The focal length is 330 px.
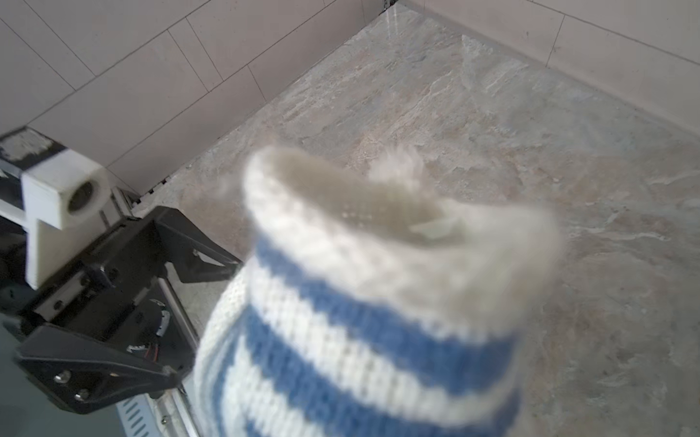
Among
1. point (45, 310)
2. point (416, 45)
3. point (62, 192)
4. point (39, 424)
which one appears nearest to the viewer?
point (62, 192)

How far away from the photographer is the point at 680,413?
0.329 metres

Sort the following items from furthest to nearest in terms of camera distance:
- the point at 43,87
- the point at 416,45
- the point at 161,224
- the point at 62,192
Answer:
the point at 416,45, the point at 43,87, the point at 161,224, the point at 62,192

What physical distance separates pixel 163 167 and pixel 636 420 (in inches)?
33.26

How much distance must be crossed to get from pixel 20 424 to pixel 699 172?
101.3 centimetres

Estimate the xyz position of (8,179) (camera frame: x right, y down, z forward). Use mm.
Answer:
(-167, -18, 164)

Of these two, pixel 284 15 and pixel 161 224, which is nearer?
pixel 161 224

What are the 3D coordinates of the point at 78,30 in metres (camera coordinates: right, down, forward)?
(-0.406, -0.263, 0.512)

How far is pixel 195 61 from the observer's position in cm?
63.4

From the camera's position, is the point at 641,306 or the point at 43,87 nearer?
the point at 641,306

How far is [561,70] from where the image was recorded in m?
0.596

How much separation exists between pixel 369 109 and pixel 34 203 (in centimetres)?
53.0

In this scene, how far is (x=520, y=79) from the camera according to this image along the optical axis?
0.589m

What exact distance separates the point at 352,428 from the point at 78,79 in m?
0.696

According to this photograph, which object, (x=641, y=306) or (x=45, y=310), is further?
(x=641, y=306)

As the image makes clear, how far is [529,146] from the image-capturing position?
519mm

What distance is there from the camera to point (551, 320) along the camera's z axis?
39.5 centimetres

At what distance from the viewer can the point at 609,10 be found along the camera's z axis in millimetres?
491

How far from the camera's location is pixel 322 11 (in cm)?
74.1

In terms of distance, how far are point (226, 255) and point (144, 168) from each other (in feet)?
1.801

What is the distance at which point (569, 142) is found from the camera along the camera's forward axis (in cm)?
50.8

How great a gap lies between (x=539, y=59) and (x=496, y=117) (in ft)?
0.551

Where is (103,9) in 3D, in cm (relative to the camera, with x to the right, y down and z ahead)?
(-37.2, -29.5, 51.7)
